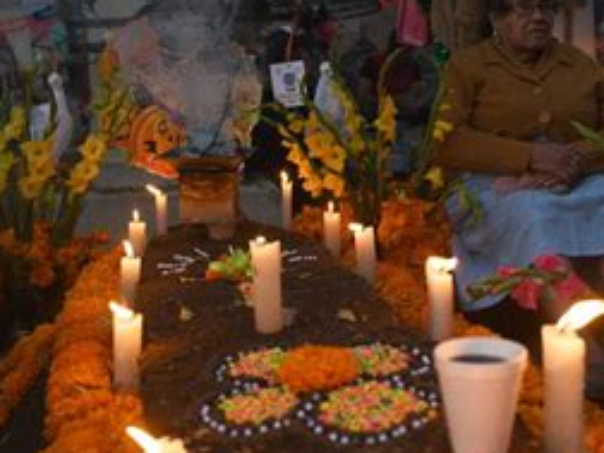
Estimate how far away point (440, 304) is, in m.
2.89
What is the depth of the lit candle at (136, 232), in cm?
411.7
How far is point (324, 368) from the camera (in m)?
2.27
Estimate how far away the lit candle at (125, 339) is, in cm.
252.3
